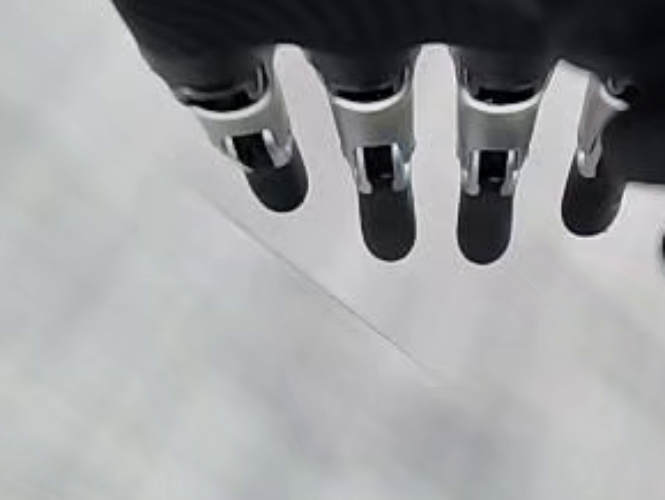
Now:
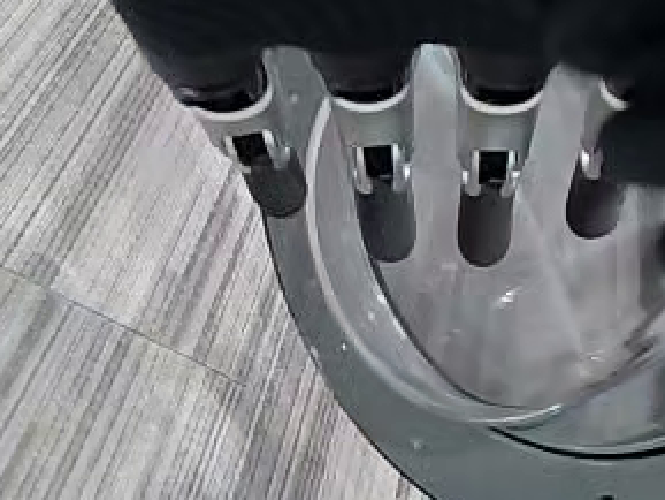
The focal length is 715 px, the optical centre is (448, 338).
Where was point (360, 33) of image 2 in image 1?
on the gripper
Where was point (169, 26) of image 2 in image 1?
on the gripper
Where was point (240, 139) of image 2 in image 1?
on the gripper
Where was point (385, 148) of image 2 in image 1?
on the gripper
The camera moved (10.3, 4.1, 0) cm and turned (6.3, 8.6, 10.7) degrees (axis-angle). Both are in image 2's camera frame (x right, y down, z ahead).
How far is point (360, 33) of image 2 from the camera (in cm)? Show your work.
In image 1: it moves with the camera, so can't triangulate
Depth ≈ 7.8 cm
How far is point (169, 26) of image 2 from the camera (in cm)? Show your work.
In image 1: it moves with the camera, so can't triangulate
Depth ≈ 8.1 cm
